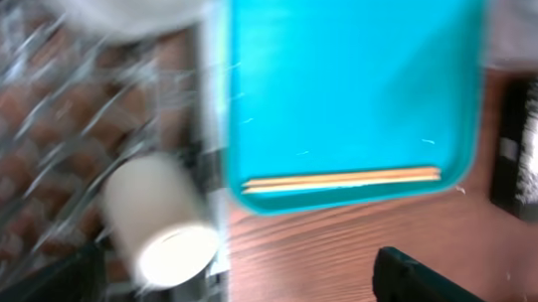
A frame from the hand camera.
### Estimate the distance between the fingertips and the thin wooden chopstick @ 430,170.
37.4 centimeters

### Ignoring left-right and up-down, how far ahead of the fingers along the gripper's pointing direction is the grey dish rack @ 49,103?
19.0 centimeters

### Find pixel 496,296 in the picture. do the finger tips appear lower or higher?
higher

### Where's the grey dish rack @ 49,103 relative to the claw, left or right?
left

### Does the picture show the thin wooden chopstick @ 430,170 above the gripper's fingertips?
yes

